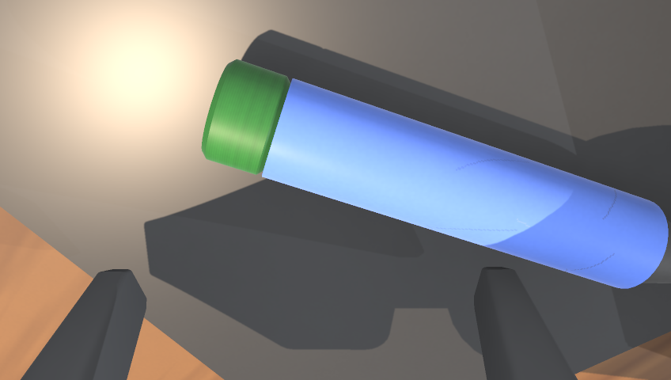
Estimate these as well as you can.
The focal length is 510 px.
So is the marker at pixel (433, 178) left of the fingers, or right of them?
right
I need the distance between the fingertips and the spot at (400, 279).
0.023 metres
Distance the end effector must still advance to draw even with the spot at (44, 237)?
0.011 metres
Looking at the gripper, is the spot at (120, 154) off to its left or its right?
left
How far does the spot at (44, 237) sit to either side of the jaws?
0.058 metres to the left
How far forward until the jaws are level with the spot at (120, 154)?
0.016 metres
